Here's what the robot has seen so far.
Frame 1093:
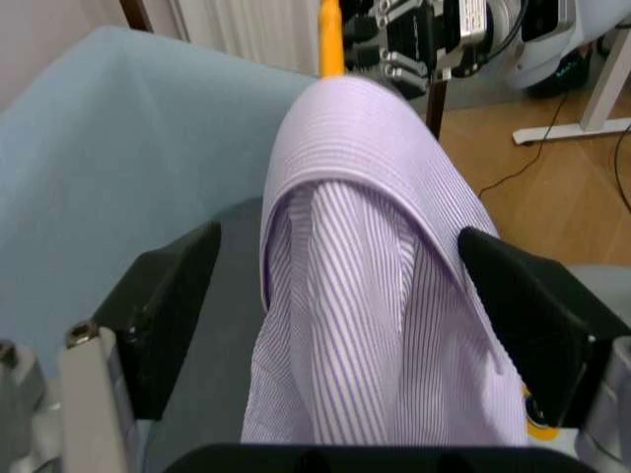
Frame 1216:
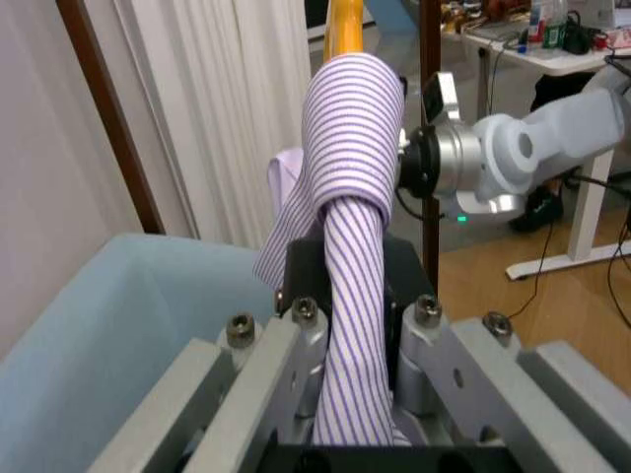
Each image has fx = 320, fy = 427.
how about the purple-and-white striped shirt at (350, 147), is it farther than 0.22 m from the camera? No
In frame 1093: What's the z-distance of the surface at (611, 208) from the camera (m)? 1.151
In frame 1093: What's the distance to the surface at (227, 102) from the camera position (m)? 0.675
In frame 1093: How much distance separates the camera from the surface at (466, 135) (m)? 1.413
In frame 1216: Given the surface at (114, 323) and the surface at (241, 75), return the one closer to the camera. surface at (114, 323)
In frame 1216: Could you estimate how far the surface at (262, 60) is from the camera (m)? 1.011
